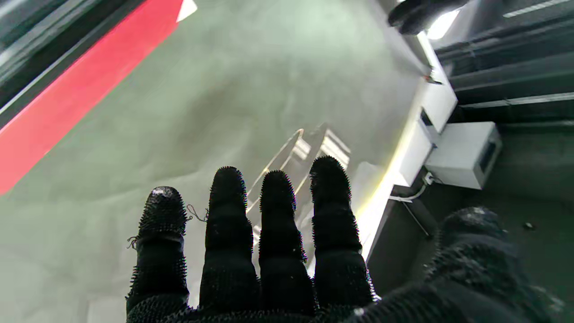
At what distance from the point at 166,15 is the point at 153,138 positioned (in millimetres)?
371

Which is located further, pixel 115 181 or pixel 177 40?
pixel 177 40

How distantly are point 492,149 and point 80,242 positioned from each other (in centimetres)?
303.2

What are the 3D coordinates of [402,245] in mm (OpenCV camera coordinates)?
(1279, 854, 2577)

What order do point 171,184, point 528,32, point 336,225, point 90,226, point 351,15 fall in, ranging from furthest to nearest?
1. point 528,32
2. point 351,15
3. point 171,184
4. point 90,226
5. point 336,225

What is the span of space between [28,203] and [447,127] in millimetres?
3131

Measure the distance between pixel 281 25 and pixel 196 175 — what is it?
0.561m

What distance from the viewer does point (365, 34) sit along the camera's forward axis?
1065mm

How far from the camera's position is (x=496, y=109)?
2.475m

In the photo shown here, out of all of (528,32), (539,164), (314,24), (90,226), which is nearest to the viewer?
(90,226)

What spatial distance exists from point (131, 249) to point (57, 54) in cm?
48.2

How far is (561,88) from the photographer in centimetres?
197.7

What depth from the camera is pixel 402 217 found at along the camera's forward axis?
2591mm

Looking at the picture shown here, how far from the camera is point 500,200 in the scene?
2307 mm

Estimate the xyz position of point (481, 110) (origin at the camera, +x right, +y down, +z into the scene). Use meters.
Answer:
(2.149, -0.585, 2.599)

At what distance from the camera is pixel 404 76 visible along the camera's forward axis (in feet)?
4.015

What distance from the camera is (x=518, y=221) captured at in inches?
84.97

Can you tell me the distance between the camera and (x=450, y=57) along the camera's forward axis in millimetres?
3059

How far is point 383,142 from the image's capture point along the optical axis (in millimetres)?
1043

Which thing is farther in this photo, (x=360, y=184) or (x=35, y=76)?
(x=360, y=184)

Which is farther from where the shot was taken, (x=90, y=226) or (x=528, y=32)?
(x=528, y=32)

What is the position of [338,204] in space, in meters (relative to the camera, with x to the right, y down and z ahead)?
(0.027, 0.019, 0.115)

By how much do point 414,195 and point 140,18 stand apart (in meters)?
2.702
